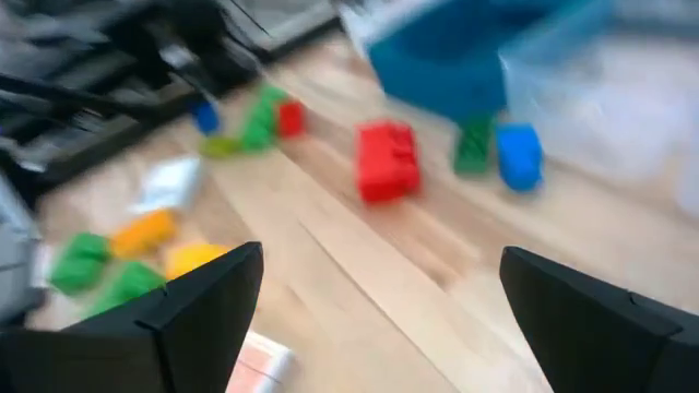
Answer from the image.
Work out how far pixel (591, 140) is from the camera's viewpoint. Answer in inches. 13.0 inches
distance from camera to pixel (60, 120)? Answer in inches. 29.0 inches
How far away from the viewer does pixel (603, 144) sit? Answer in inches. 12.6 inches
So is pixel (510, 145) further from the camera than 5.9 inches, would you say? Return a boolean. true
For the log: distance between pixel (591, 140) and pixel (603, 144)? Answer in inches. 0.4 inches
